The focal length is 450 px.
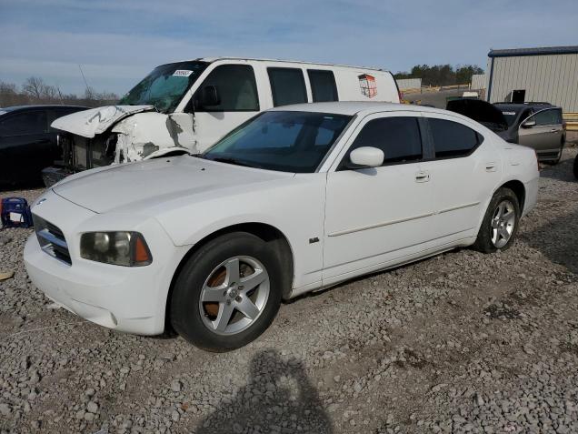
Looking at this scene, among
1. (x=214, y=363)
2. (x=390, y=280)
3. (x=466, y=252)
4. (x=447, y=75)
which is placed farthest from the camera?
(x=447, y=75)

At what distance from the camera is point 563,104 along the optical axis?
20.9 metres

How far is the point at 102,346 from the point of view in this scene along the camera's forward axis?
3.08 meters

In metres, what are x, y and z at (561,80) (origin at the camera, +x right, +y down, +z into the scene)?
(12.42, -6.22, 20.70)

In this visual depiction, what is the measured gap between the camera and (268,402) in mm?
2581

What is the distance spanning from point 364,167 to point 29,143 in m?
6.94

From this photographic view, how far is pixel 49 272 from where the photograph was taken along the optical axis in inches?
110

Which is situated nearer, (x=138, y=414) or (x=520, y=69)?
(x=138, y=414)

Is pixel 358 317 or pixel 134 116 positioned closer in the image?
pixel 358 317

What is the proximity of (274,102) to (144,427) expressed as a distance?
4910mm

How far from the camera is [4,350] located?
9.91 feet

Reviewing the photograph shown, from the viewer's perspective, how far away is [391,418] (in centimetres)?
247

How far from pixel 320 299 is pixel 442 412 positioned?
1486 mm

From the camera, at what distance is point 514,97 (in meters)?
21.3

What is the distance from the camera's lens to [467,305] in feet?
12.4

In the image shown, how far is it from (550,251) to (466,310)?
6.75 ft

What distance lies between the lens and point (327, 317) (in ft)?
11.5

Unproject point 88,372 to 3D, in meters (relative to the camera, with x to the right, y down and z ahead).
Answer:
(-1.24, 0.96, 2.81)

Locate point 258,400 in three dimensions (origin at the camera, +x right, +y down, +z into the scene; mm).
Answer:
(-174, 1047, 2595)

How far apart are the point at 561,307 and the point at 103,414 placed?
3.52 metres

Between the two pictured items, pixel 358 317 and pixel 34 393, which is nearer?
pixel 34 393

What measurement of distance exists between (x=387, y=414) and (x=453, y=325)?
1217mm

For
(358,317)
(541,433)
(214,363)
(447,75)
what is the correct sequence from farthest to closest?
(447,75) → (358,317) → (214,363) → (541,433)
